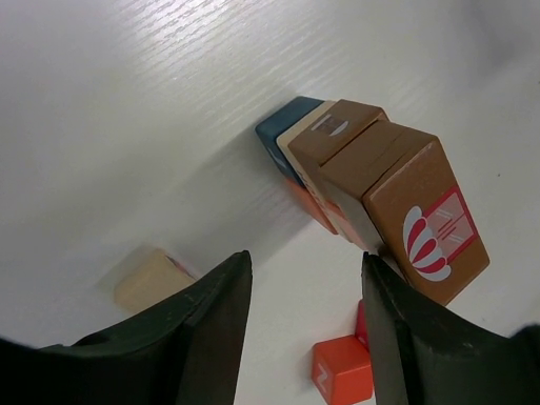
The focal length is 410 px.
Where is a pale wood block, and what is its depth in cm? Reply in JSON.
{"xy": [159, 278], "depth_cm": 19.0}
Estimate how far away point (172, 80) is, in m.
0.18
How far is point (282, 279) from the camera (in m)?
0.24
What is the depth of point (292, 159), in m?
0.17
